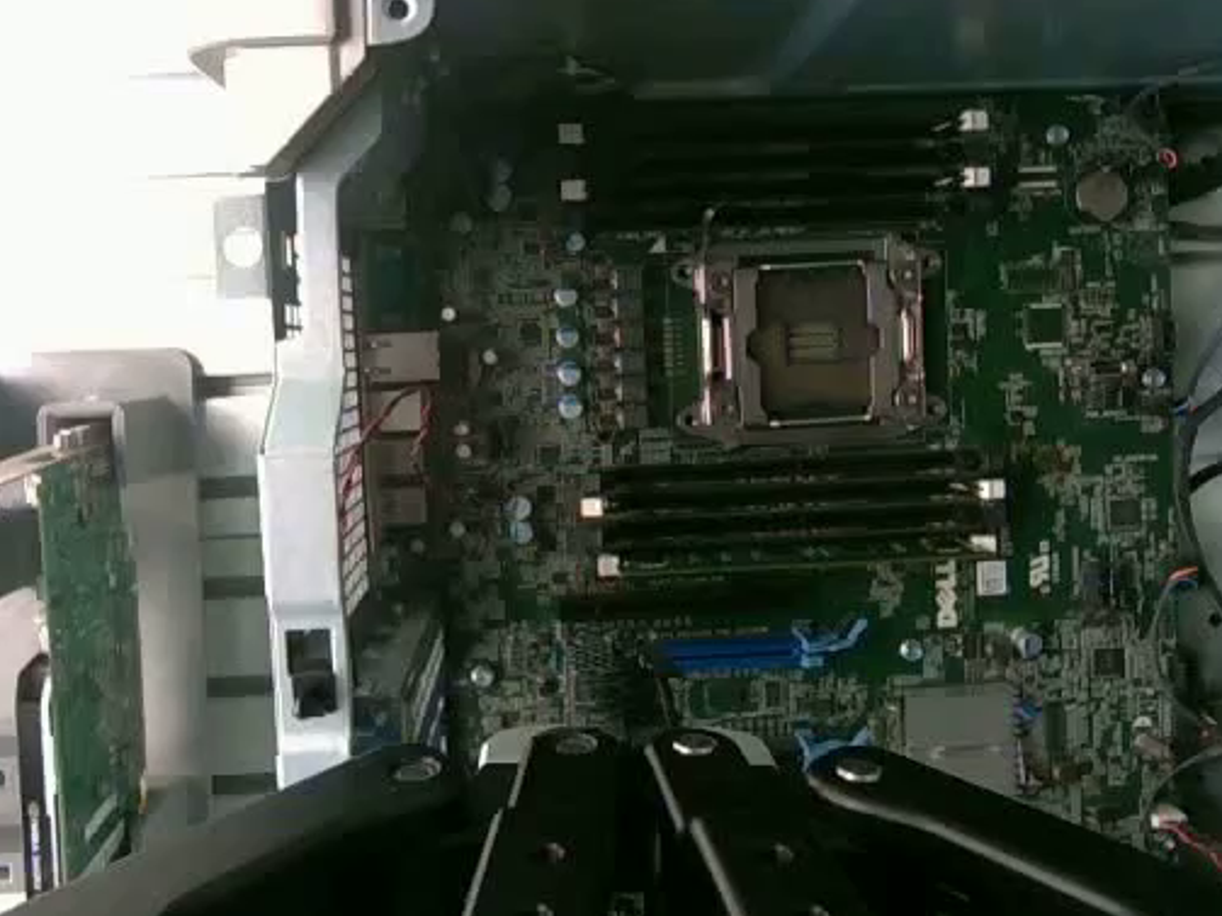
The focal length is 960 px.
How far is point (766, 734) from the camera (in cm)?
36.7
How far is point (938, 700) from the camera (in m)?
0.364
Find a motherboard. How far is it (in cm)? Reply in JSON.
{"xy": [766, 421], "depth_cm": 35.8}
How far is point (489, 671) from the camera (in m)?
0.361
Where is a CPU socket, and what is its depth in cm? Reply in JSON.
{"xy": [810, 324], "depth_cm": 36.0}
